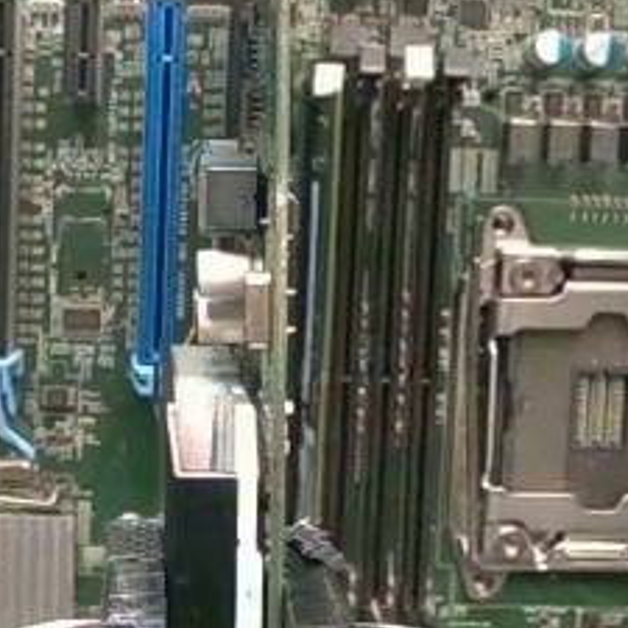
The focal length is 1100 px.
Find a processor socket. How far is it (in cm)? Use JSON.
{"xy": [598, 372], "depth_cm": 28.2}
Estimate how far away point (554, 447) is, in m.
0.283
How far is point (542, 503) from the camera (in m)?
0.282
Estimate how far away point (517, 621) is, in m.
0.289
